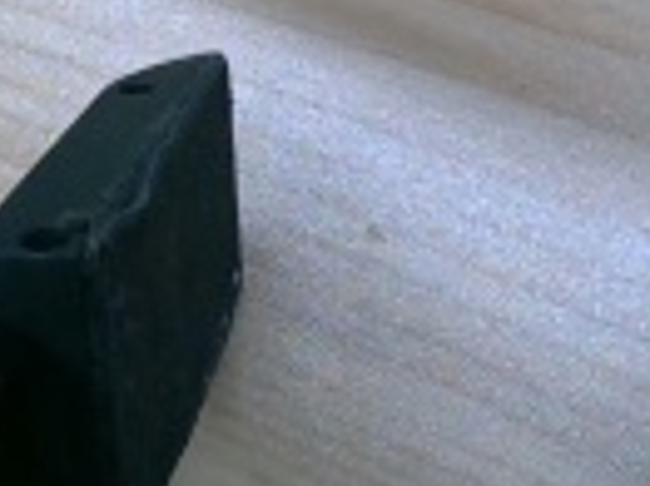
Taking 5 cm as the threshold, is point <225, 265> beyond it from the camera?
(1) No
(2) Yes
2
Under 10 cm from the camera, point <7, 319>?
(1) Yes
(2) No
1
Find the distance between point <47, 121> and the camera.
(1) 3.5 cm
(2) 11.7 cm
(3) 6.4 cm
2
Estimate the distance from the camera to point <96, 339>.
(1) 16.3 cm
(2) 10.6 cm
(3) 4.5 cm
(4) 6.9 cm
4
Please compute the straight-line distance between point <290, 379> and point <225, 265>.
1.3 cm.
distance from point <96, 339> to point <7, 319>?
0.6 cm.
In the actual world, point <47, 121> is how far from point <528, 81>?
(1) 1.1 cm
(2) 2.4 cm
(3) 5.1 cm
3
